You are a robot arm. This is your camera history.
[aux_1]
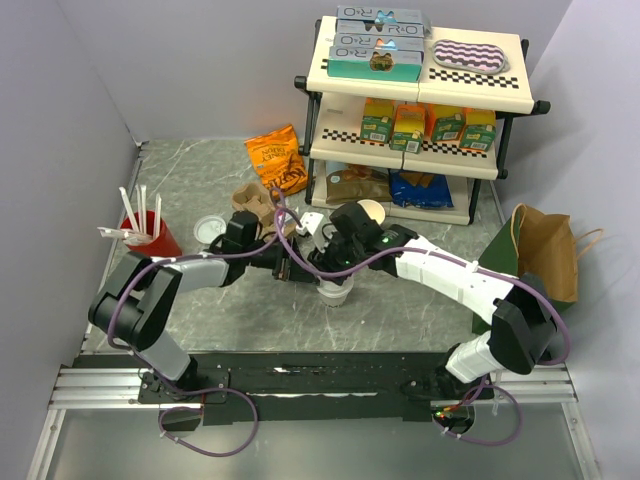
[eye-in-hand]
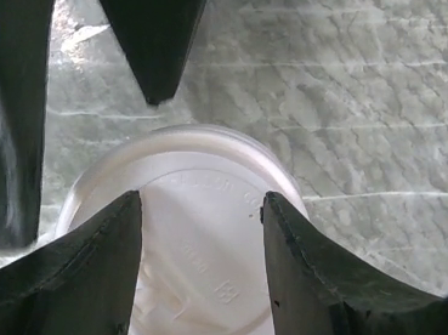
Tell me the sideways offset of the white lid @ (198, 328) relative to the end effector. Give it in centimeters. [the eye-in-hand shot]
left: 0.1
